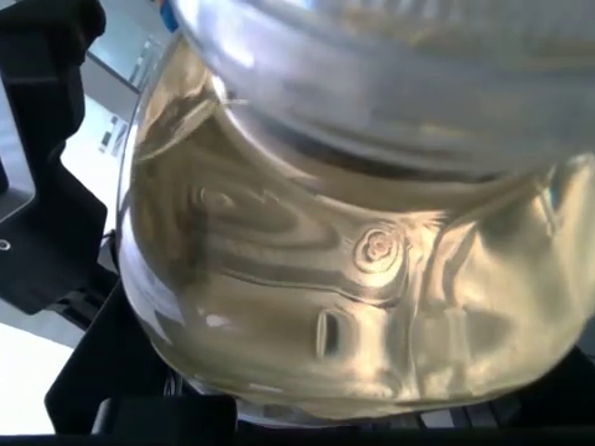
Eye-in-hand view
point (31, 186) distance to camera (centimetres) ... 20.9
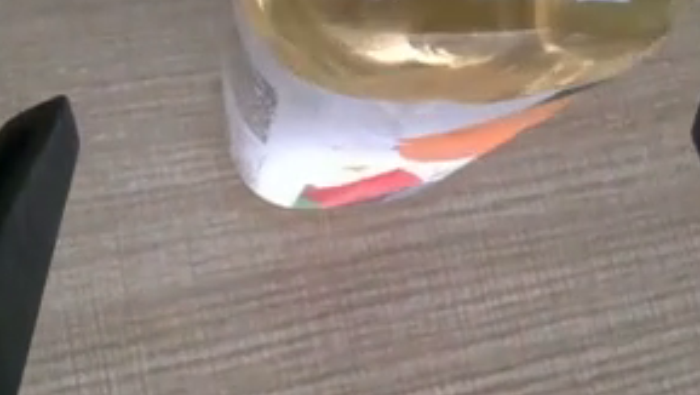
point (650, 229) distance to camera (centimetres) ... 23.8
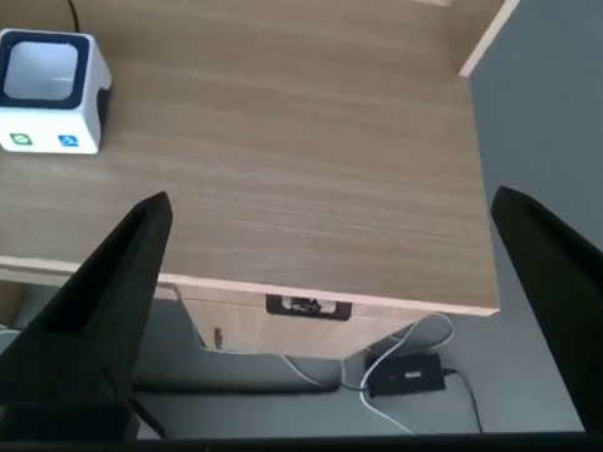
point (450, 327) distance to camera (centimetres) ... 115.3
